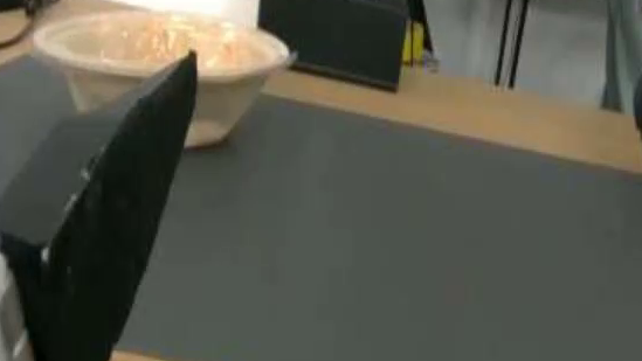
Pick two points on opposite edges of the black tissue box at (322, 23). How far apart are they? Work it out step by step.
Real size ≈ 19.4 cm
Endpoints: (258, 10), (404, 41)
Size in pixels = √((404 − 258)² + (41 − 10)²) = 149 px
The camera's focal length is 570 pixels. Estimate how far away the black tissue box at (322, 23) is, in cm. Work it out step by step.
Distance from the camera = focal length × real size / size in pixels = 570 × 19.4 / 149 = 74.2 cm
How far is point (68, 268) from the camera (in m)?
0.081
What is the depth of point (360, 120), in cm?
63.2
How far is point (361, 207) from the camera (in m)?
0.463
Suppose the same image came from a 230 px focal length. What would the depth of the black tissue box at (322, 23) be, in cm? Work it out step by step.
Distance from the camera = focal length × real size / size in pixels = 230 × 19.4 / 149 = 29.9 cm
